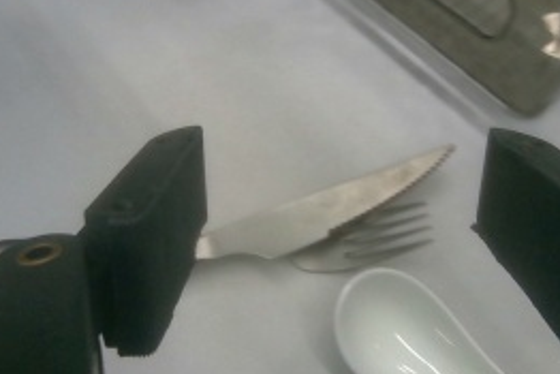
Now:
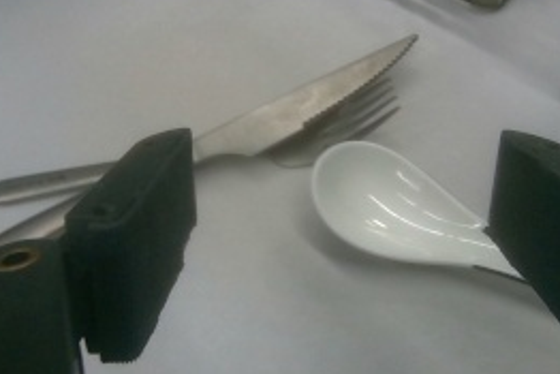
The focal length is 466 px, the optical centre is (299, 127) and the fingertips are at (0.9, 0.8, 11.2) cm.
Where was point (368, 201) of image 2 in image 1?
[395, 341]
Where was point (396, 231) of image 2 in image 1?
out of view
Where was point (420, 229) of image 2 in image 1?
out of view
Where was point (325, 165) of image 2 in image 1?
[353, 295]
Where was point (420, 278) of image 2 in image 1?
out of view
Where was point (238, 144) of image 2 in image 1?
[257, 243]
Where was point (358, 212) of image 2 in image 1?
[381, 350]
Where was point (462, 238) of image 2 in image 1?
out of view
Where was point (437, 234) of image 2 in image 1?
out of view
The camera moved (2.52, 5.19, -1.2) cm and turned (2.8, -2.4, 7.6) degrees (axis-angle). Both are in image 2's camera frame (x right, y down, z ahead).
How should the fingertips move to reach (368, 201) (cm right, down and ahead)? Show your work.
Same point in image 1: (395, 341)
Lens distortion: small
Corrected for the turn = (395, 341) rotated by (-2.8, 2.4, -7.6) degrees = (448, 355)
Shift in y = 355 - 201 = 154 px
Pixels from centre = 355 - 127 = 228 px
Depth = (focal length * move down - pixels from centre * move ahead) / shift = (466 * 5.19 - 228 * (-1.2)) / 154 = (2418.54 - (-273.6)) / 154 = 2692.14 / 154 = 17.5 cm
Right of the camera = (x - centre x) * depth / focal length = (368 - 299) * 17.5 / 466 = 2.6 cm
Down from the camera = (y - centre y) * depth / focal length = (201 - 127) * 17.5 / 466 = 2.8 cm
Offset = (right, down, depth) - fingertips = (2.6, 2.8, 17.5) - (0.9, 0.8, 11.2) = (1.7, 2.0, 6.3) cm
Is that point where the fingertips would close? no
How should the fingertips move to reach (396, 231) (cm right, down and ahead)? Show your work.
Same point in image 1: out of view, so can't triangulate
Estimated depth: about 17.3 cm
Right of the camera = (x - centre x) * depth / focal length = (396 - 299) * 17.3 / 466 = 3.6 cm
Down from the camera = (y - centre y) * depth / focal length = (231 - 127) * 17.3 / 466 = 3.9 cm
Offset = (right, down, depth) - fingertips = (3.6, 3.9, 17.3) - (0.9, 0.8, 11.2) = (2.7, 3.1, 6.1) cm
Is that point where the fingertips would close? no
